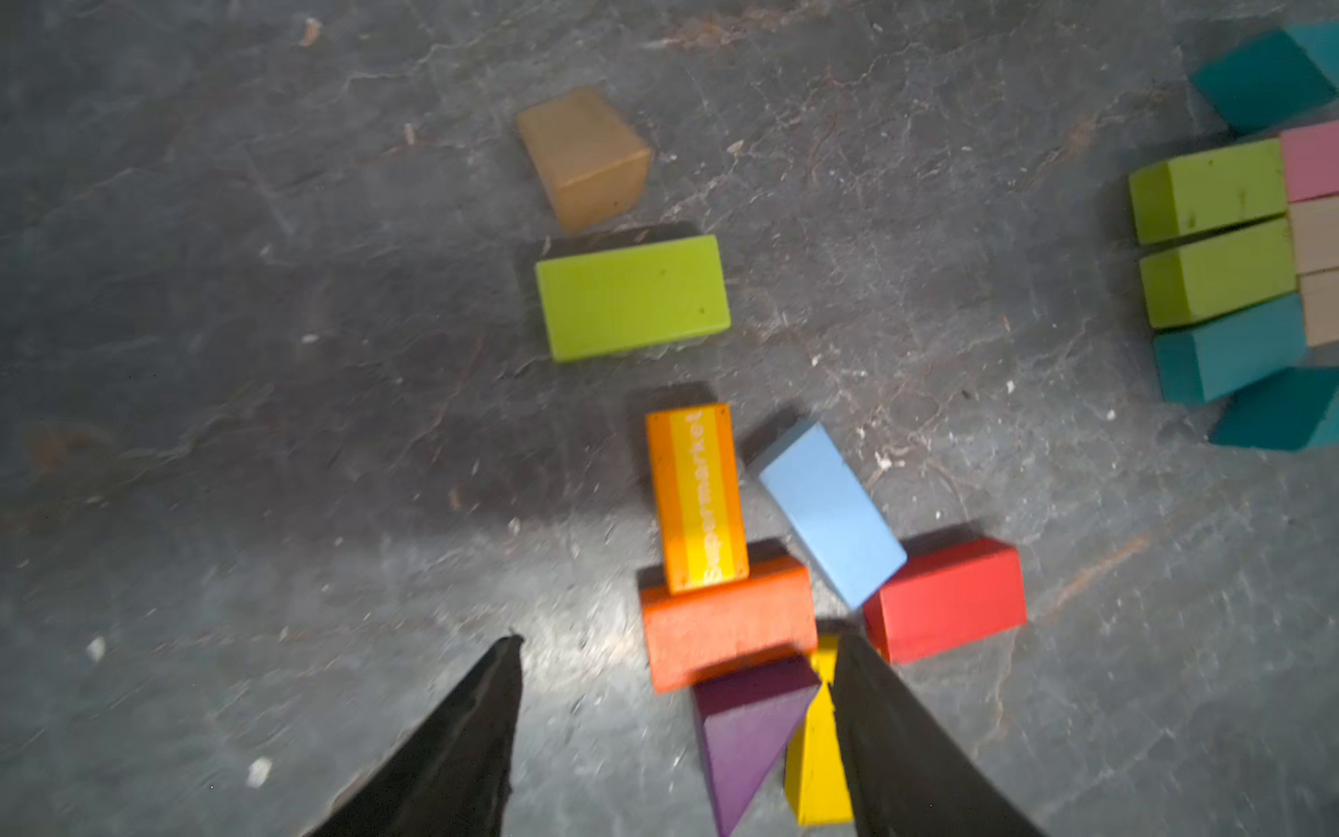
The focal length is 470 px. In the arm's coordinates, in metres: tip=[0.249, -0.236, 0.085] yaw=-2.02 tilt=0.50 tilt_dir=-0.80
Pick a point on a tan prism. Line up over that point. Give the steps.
Tan prism: at (584, 157)
Spot straight below the gripper: (636, 553)
Error right in the image ≈ -0.018 m
Error up in the image ≈ 0.114 m
Image right, in the arm's axes = (cos(yaw), sin(yaw)) = (cos(-2.02), sin(-2.02)) = (-0.434, -0.901)
Image up, in the arm's axes = (-sin(yaw), cos(yaw)) = (0.901, -0.434)
Move = error right · image right + error up · image up = -0.018 · (-0.434, -0.901) + 0.114 · (0.901, -0.434) = (0.111, -0.033) m
Goal = tip + move = (0.249, -0.236) + (0.111, -0.033) = (0.360, -0.269) m
Distance to move = √(0.111² + (-0.033)²) = 0.116 m
Lined up to begin with (within 0.02 m)? 0.116 ≥ 0.02, so no
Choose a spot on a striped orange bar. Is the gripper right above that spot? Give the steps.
Striped orange bar: at (698, 499)
Spot straight below the gripper: (636, 553)
Error right in the image ≈ 0.019 m
Error up in the image ≈ 0.020 m
Image right, in the arm's axes = (cos(yaw), sin(yaw)) = (cos(-2.02), sin(-2.02)) = (-0.434, -0.901)
Image up, in the arm's axes = (-sin(yaw), cos(yaw)) = (0.901, -0.434)
Move = error right · image right + error up · image up = 0.019 · (-0.434, -0.901) + 0.020 · (0.901, -0.434) = (0.010, -0.026) m
Goal = tip + move = (0.249, -0.236) + (0.010, -0.026) = (0.259, -0.262) m
Distance to move = √(0.010² + (-0.026)²) = 0.028 m
Lined up (within 0.02 m)? 0.028 ≥ 0.02, so no
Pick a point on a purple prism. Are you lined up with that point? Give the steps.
Purple prism: at (745, 732)
Spot straight below the gripper: (636, 553)
Error right in the image ≈ 0.032 m
Error up in the image ≈ -0.049 m
Image right, in the arm's axes = (cos(yaw), sin(yaw)) = (cos(-2.02), sin(-2.02)) = (-0.434, -0.901)
Image up, in the arm's axes = (-sin(yaw), cos(yaw)) = (0.901, -0.434)
Move = error right · image right + error up · image up = 0.032 · (-0.434, -0.901) + (-0.049) · (0.901, -0.434) = (-0.058, -0.008) m
Goal = tip + move = (0.249, -0.236) + (-0.058, -0.008) = (0.191, -0.244) m
Distance to move = √((-0.058)² + (-0.008)²) = 0.059 m
Lined up (within 0.02 m)? 0.059 ≥ 0.02, so no
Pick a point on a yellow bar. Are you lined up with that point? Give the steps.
Yellow bar: at (815, 760)
Spot straight below the gripper: (636, 553)
Error right in the image ≈ 0.063 m
Error up in the image ≈ -0.071 m
Image right, in the arm's axes = (cos(yaw), sin(yaw)) = (cos(-2.02), sin(-2.02)) = (-0.434, -0.901)
Image up, in the arm's axes = (-sin(yaw), cos(yaw)) = (0.901, -0.434)
Move = error right · image right + error up · image up = 0.063 · (-0.434, -0.901) + (-0.071) · (0.901, -0.434) = (-0.091, -0.026) m
Goal = tip + move = (0.249, -0.236) + (-0.091, -0.026) = (0.158, -0.262) m
Distance to move = √((-0.091)² + (-0.026)²) = 0.095 m
Lined up (within 0.02 m)? 0.095 ≥ 0.02, so no
